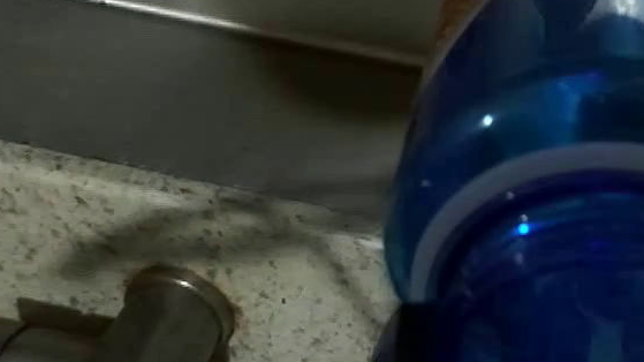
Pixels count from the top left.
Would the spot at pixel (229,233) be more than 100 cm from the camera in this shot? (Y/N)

N.

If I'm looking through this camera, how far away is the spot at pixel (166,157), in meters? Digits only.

0.433

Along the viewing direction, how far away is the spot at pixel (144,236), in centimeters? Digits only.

42.8

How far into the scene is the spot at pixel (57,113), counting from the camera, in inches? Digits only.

18.1

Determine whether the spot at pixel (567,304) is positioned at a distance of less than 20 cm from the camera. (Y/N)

Y.

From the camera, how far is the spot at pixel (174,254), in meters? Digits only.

0.430

